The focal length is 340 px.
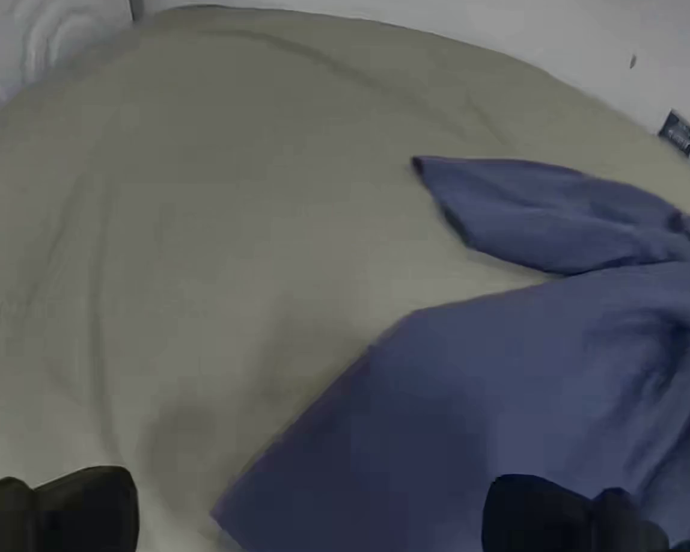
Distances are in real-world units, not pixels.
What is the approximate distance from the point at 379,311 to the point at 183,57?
0.42 metres

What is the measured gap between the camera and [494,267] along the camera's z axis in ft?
0.59

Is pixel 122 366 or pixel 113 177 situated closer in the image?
pixel 122 366

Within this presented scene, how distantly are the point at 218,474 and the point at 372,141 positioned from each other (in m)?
0.22

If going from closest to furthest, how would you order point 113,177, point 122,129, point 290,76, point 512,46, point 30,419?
point 30,419, point 113,177, point 122,129, point 290,76, point 512,46

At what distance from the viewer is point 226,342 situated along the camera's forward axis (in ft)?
0.46

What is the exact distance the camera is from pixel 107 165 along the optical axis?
210 millimetres

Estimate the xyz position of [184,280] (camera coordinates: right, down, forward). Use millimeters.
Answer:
(-78, 1, 156)

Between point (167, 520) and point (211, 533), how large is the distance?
0.02 m

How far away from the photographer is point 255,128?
23.5 centimetres

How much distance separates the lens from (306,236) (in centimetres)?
17.5

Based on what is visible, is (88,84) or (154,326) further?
(88,84)

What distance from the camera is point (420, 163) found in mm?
218

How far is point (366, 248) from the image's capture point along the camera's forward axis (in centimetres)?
17.4

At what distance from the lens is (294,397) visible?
0.13 meters

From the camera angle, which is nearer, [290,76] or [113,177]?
[113,177]

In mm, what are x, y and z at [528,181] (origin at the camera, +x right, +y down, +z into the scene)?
(131, -70, 221)

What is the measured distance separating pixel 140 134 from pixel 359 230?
0.663ft

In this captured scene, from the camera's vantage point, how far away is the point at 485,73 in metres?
0.39

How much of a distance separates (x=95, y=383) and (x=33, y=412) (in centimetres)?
4.3

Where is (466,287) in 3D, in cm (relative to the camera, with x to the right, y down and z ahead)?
(6.2, 0.5, 16.9)

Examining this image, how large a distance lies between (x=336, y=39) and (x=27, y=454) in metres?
0.53

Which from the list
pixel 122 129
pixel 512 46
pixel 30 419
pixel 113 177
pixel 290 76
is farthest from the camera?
pixel 512 46
